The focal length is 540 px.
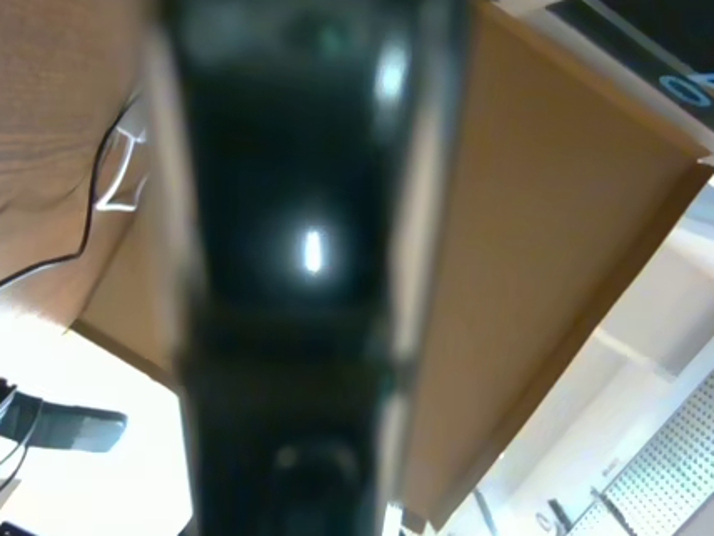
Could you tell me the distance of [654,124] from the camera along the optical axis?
95.9 cm

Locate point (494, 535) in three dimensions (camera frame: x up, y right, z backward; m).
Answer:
(-1.366, 0.697, -2.855)

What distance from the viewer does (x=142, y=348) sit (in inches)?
35.88

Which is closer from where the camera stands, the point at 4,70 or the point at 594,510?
the point at 4,70

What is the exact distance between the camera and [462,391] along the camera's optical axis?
3.384ft

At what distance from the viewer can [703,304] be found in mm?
2470

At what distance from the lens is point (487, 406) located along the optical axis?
1.042 m

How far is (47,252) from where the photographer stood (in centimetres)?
48.1

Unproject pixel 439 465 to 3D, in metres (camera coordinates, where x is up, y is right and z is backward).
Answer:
(-0.376, 0.155, -1.058)

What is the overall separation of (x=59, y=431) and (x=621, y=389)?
2545 mm

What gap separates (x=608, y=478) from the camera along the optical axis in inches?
96.24

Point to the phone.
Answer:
(297, 209)

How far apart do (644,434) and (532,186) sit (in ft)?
6.315

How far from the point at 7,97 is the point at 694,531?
8.008 feet

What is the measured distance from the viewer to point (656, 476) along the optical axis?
7.370 feet

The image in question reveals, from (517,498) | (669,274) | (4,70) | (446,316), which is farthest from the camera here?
(517,498)

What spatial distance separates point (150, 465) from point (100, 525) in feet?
1.265

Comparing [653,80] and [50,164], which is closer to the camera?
[50,164]
